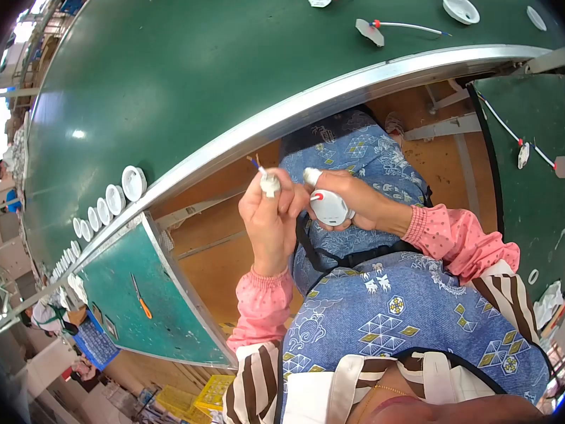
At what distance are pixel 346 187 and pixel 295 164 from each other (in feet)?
0.824

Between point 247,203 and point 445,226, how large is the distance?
272mm

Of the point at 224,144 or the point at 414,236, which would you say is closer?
the point at 414,236

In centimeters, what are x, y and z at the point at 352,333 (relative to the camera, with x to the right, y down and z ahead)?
(7.8, 13.5, 20.6)

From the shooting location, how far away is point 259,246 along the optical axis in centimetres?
26.5

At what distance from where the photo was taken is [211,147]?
0.317 m

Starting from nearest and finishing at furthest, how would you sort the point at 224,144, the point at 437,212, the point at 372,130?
the point at 437,212
the point at 224,144
the point at 372,130

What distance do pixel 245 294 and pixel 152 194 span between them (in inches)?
10.26

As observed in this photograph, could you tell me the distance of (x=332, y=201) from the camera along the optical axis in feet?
0.955

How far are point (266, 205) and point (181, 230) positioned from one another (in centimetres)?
115.6

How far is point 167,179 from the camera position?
0.348 meters

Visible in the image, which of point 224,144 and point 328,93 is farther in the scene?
point 224,144

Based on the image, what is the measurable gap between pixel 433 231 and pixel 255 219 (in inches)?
9.68

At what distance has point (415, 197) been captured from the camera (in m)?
0.377

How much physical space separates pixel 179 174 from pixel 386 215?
330mm

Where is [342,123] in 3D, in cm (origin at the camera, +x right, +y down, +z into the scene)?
(15.5, -22.9, 51.3)

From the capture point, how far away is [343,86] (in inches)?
9.62

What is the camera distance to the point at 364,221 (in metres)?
0.299

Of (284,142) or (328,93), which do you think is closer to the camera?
(328,93)

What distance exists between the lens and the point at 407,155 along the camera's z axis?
86.3 cm

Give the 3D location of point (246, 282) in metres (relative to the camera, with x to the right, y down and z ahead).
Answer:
(-0.055, 0.106, 0.312)

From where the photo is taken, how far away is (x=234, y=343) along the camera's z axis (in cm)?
33.1

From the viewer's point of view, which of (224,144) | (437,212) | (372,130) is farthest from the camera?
(372,130)
